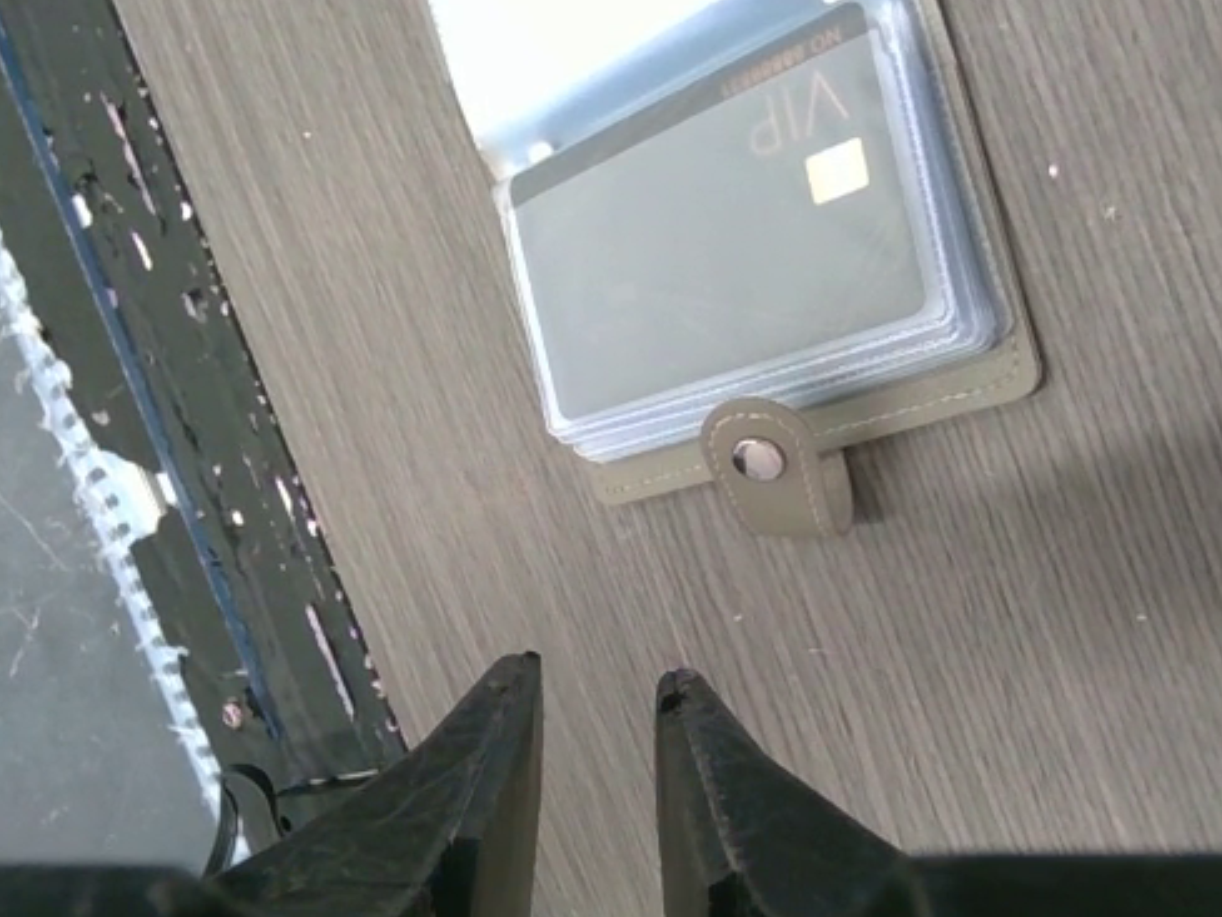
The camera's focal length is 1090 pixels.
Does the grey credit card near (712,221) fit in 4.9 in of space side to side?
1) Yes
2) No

1

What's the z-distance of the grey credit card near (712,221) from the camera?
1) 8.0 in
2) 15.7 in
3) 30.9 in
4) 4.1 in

1

